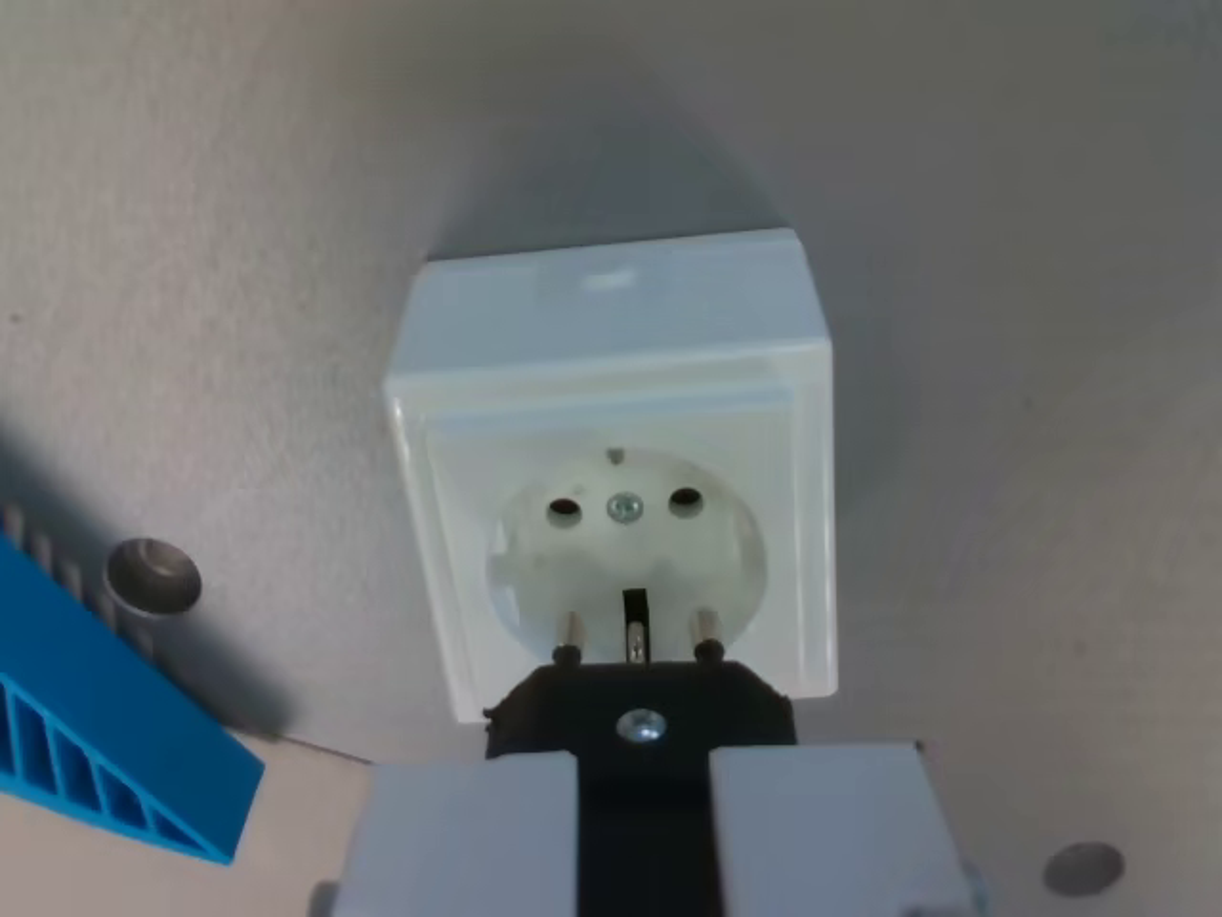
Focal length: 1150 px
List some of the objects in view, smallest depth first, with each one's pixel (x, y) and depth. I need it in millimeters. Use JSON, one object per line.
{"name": "white power socket", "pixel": [575, 430], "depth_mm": 155}
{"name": "blue plastic part", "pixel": [90, 732], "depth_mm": 207}

